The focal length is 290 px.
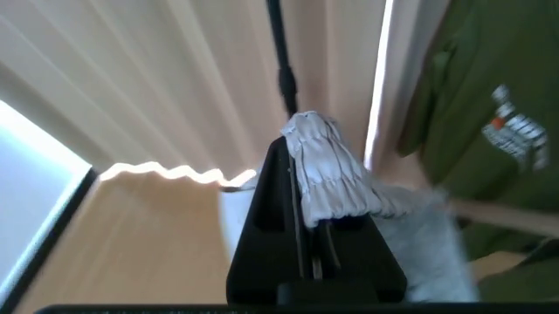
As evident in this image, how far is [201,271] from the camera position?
1.211 m

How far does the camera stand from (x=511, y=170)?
0.425 metres

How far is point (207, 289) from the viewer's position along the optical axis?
45.94 inches

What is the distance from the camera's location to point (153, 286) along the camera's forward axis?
1.219 meters

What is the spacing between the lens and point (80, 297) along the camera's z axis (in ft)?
4.081

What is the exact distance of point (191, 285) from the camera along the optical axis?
1.188m

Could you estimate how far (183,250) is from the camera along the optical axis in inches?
50.14

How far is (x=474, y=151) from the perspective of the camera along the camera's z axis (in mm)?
495

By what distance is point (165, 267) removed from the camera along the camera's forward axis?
1.251 meters
